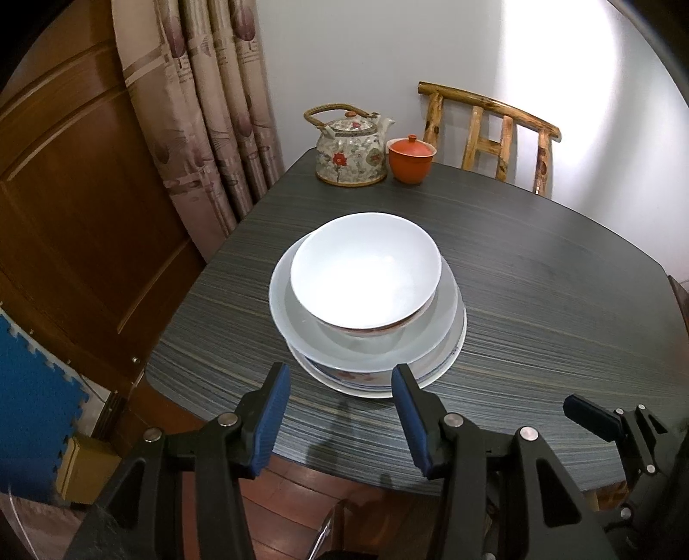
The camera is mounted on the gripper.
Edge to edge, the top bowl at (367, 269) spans 11 centimeters.
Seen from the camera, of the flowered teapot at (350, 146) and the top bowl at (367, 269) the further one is the flowered teapot.
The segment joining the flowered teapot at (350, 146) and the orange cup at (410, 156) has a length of 10 centimeters.
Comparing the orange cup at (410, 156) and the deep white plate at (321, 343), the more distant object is the orange cup.
